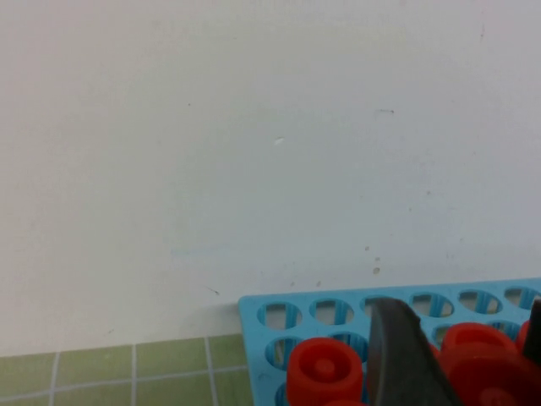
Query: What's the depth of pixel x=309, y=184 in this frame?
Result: Pixel x=309, y=184 sits about 32.6 cm away.
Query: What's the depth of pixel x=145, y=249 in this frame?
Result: Pixel x=145, y=249 sits about 32.5 cm away.
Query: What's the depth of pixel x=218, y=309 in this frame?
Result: Pixel x=218, y=309 sits about 35.8 cm away.
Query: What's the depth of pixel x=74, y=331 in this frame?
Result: Pixel x=74, y=331 sits about 34.3 cm away.
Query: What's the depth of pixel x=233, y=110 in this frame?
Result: Pixel x=233, y=110 sits about 29.4 cm away.
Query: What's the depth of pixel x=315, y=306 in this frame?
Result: Pixel x=315, y=306 sits about 33.0 cm away.
